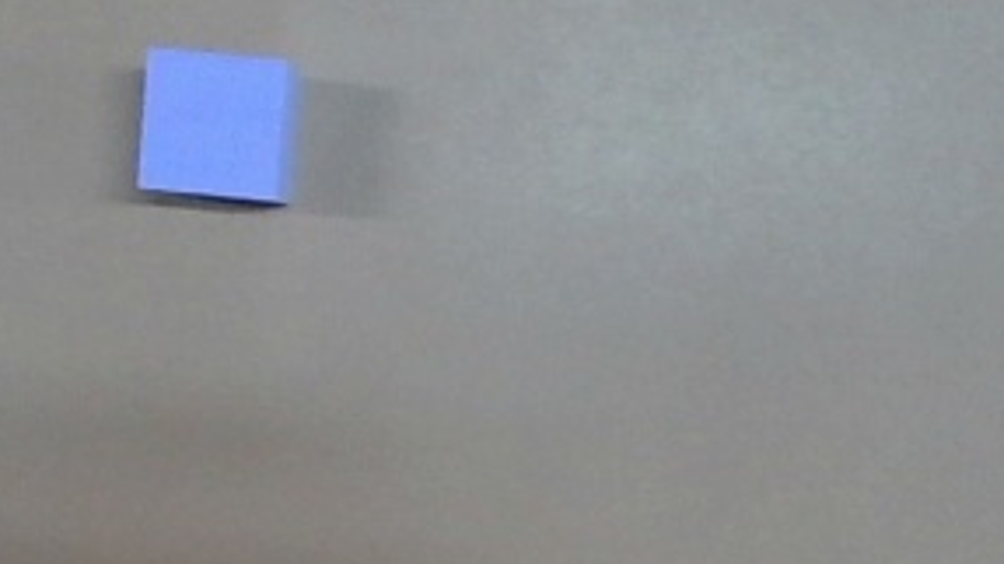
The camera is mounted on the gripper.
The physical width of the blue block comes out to 63 mm.
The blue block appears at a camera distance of 576 mm.
